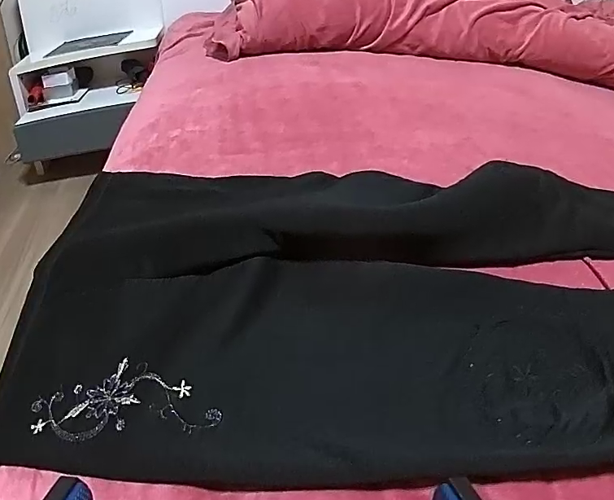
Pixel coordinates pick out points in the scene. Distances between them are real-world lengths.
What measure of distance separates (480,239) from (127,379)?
0.320 meters

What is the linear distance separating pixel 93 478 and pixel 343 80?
829 mm

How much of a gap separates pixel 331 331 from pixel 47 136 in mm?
1530

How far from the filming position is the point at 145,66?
5.450 ft

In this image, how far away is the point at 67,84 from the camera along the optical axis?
1.570 meters

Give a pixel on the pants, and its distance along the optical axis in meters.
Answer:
[354, 359], 0.344 meters

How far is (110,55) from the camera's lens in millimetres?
1536

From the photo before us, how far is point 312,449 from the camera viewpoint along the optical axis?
11.33 inches

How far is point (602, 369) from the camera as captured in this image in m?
0.342

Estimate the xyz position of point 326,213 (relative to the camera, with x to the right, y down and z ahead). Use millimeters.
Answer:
(16, -31, 420)

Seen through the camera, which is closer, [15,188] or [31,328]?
[31,328]

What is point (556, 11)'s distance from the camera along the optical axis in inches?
45.40

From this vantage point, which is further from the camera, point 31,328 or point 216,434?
point 31,328

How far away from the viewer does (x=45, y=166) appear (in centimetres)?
168.8

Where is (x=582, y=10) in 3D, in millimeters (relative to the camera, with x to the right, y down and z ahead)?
(865, -784, 1265)

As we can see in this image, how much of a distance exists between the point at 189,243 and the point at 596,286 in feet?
1.271

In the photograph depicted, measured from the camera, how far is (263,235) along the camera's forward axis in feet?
1.363

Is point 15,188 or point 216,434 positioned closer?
point 216,434
